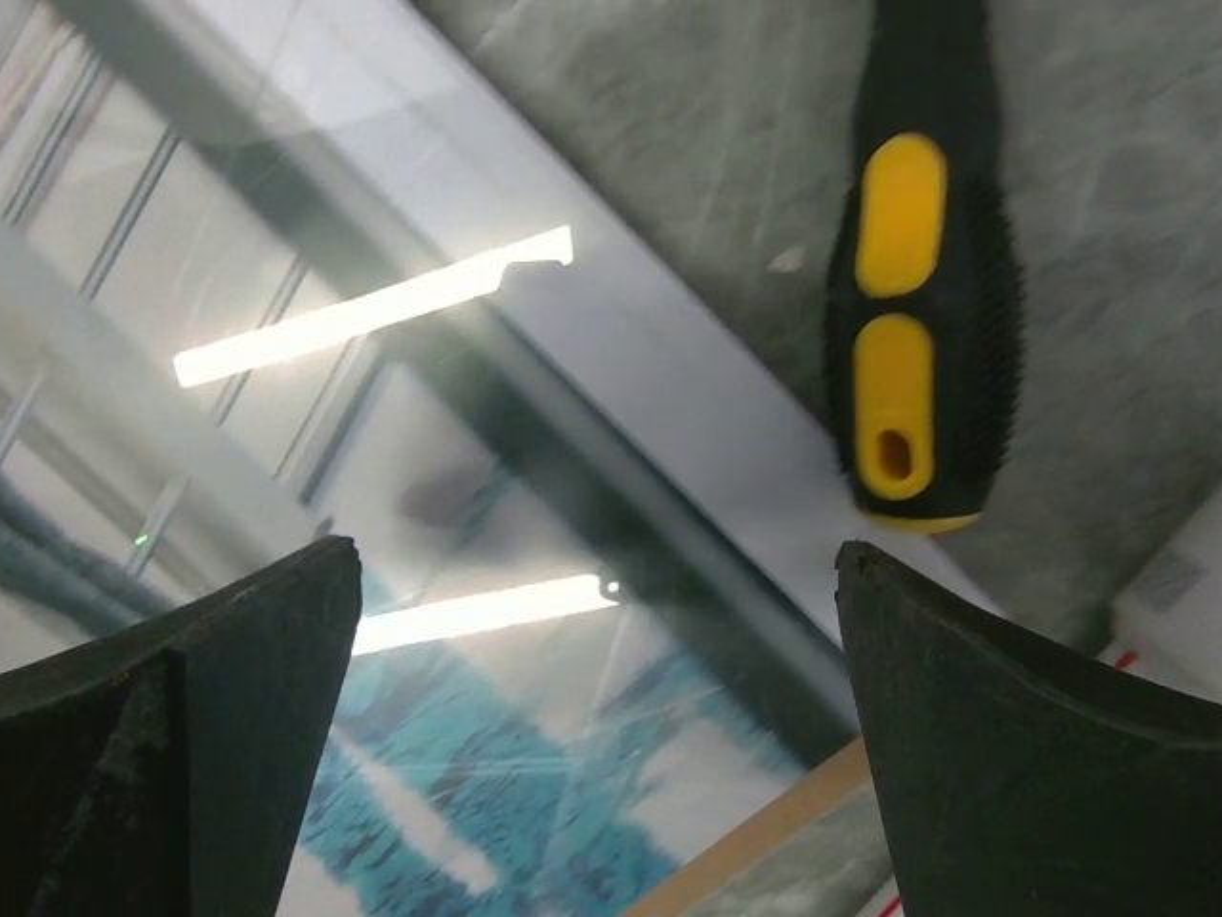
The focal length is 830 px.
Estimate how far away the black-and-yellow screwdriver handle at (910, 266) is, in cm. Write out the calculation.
Physical span ~ 2.8 cm
Edge pixels: (831, 266), (1016, 266)
Span in the image = 1016 - 831 = 185 px
Depth = focal length * physical span / span in the image = 830 * 2.8 / 185 = 12.6 cm
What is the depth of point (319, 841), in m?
0.191
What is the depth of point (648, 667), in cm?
17.3
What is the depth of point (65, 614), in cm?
18.2
